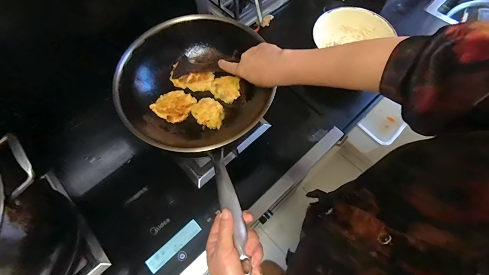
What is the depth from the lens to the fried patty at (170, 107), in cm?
59.0
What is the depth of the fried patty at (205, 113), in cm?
57.7
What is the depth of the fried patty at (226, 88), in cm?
60.3
